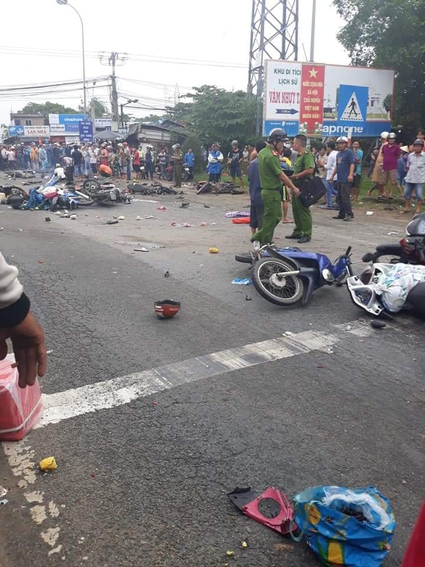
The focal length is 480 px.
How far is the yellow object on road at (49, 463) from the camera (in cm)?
277.0
